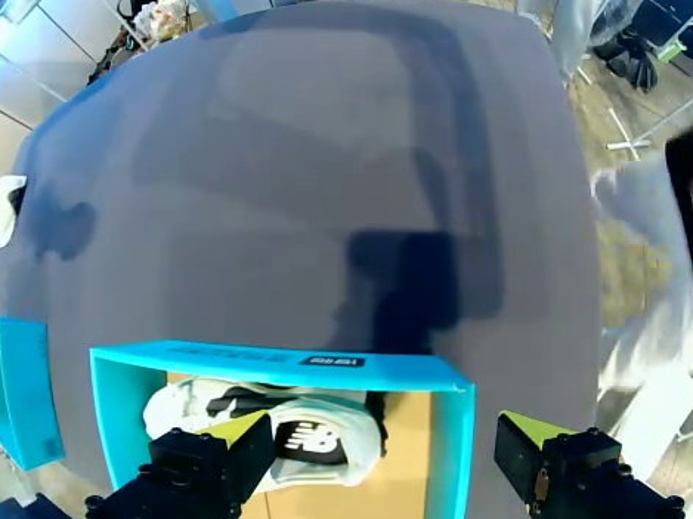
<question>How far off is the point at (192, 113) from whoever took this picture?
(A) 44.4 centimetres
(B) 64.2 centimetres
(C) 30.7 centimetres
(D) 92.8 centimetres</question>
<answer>(A)</answer>
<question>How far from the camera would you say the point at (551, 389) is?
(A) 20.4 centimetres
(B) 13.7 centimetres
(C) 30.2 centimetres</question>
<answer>(C)</answer>
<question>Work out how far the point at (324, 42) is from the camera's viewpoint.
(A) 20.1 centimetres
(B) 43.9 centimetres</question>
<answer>(B)</answer>
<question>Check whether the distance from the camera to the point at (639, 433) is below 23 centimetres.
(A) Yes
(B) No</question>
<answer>(B)</answer>
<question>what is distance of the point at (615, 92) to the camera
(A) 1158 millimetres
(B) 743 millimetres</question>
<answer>(A)</answer>
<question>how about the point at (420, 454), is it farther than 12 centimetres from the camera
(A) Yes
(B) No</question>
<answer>(A)</answer>
